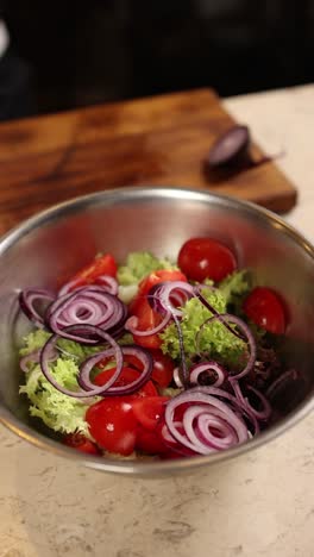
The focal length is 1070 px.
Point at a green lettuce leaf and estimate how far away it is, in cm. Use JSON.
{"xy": [206, 332], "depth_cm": 77.6}
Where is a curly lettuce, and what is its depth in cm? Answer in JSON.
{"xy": [48, 394], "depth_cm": 76.2}
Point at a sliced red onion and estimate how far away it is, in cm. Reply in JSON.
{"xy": [206, 421], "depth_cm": 73.0}
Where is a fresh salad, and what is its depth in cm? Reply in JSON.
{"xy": [155, 355], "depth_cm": 79.9}
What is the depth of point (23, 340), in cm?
83.5
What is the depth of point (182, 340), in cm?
77.9
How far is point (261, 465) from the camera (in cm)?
76.5
